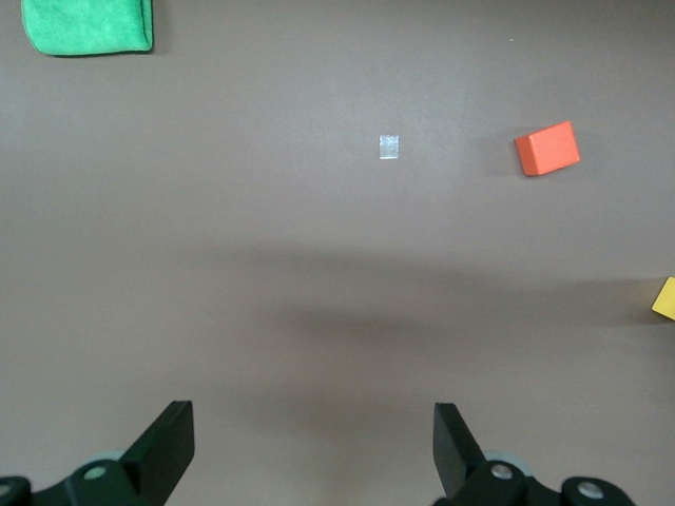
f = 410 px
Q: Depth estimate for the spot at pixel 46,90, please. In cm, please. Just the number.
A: 55.3
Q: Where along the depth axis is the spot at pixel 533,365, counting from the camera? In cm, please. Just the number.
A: 57.6
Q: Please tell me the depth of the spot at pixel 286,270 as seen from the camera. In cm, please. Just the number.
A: 57.6
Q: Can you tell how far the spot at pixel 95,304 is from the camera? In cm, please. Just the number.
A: 60.6
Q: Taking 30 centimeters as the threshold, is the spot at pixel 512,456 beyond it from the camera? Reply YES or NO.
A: YES
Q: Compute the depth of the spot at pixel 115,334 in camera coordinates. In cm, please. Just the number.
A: 61.3
